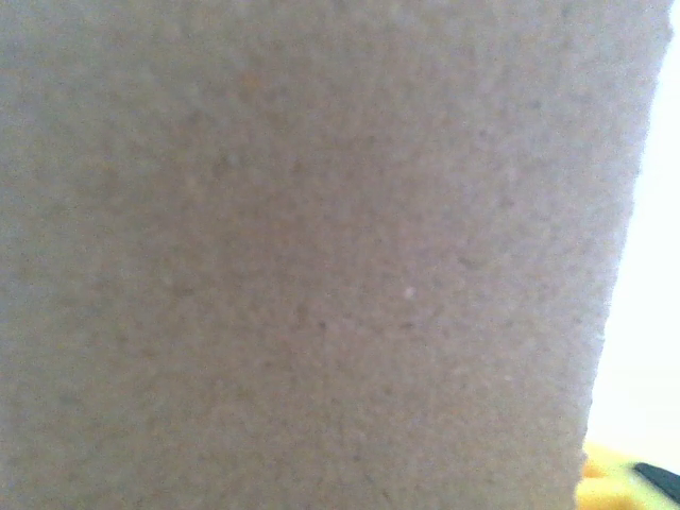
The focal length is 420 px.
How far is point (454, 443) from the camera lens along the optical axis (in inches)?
1.40

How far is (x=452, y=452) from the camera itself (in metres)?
0.036
